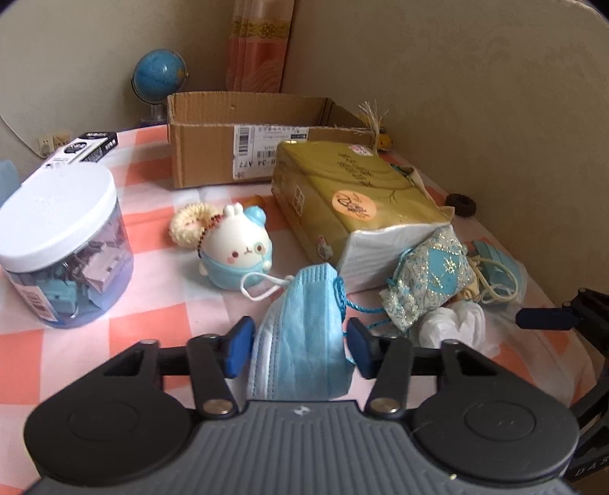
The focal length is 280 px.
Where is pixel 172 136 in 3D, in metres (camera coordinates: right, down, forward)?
(-0.113, -0.105, 0.215)

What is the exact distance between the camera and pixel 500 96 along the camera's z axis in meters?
0.256

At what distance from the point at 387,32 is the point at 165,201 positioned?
1.591ft

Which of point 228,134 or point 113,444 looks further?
point 228,134

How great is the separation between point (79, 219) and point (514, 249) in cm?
42.9

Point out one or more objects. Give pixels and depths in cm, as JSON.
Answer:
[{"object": "rabbit toy", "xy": [238, 251], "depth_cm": 16.0}, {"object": "checked counter", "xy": [152, 305], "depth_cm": 16.5}, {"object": "blue face mask", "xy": [305, 328], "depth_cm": 13.7}, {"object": "cardboard box", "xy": [244, 149], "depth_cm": 25.2}, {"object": "white-lidded jar", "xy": [65, 248], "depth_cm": 10.8}]

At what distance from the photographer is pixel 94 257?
0.433 feet

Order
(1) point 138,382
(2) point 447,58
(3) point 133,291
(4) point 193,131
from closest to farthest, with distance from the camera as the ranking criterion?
1. (1) point 138,382
2. (3) point 133,291
3. (4) point 193,131
4. (2) point 447,58

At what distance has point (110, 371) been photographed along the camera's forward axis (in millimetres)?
68

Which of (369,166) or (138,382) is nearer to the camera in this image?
(138,382)

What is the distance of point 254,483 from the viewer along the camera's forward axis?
0.124 feet

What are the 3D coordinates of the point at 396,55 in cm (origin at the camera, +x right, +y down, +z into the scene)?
(16.8, -35.7, 38.9)

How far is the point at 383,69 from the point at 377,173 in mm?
360

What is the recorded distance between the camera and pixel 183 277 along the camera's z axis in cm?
18.7

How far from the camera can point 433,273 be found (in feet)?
0.568

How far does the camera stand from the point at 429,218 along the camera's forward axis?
0.608 feet

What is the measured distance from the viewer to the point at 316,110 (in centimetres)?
38.1

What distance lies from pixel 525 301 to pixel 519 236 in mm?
100
